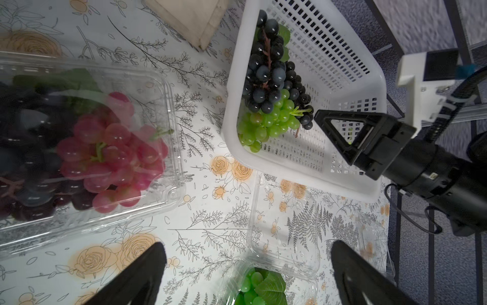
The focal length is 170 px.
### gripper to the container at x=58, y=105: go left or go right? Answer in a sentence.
Compared with the jaws, the container at x=58, y=105 is off to the left.

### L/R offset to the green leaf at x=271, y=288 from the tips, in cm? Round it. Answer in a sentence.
Laterally, the green leaf at x=271, y=288 lies away from the gripper tips by 4 cm to the right.

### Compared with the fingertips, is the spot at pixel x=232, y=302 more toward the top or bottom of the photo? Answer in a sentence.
The spot at pixel x=232, y=302 is closer to the bottom edge than the fingertips.

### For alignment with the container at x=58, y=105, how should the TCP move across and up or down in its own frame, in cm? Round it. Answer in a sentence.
To line the gripper up with the container at x=58, y=105 in its own frame, it should move 14 cm to the left and 6 cm up.

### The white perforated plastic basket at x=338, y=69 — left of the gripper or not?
No.

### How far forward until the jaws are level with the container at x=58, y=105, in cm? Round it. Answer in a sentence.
Along the tool axis, the container at x=58, y=105 sits beyond the tool tip by 7 cm.

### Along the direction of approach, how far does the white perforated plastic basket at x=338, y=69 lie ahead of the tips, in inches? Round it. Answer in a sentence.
In the pointing direction, the distance still to close between the jaws and the white perforated plastic basket at x=338, y=69 is 13 in.

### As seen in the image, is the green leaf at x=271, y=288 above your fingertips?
No.

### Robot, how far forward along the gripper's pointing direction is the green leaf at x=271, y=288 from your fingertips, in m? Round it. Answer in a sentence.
Counting only the direction the gripper points, the green leaf at x=271, y=288 is ahead of the jaw tips by 0.08 m.

